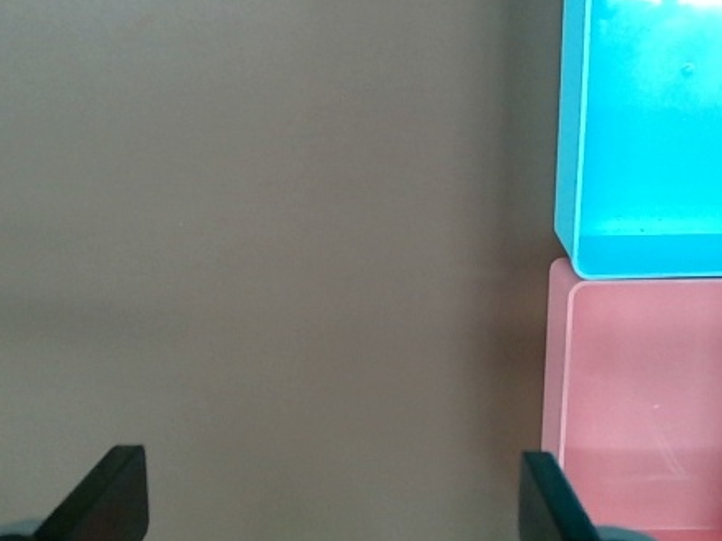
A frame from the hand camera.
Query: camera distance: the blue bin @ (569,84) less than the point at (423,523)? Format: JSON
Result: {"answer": true}
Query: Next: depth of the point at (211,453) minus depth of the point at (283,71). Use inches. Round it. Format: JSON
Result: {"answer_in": 4}
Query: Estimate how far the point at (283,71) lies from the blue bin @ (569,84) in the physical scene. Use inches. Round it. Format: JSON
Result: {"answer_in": 10}
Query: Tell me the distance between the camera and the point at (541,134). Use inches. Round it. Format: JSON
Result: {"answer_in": 22}
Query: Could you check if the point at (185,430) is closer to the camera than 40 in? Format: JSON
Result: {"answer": true}
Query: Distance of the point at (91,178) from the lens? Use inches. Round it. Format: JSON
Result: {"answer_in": 23}
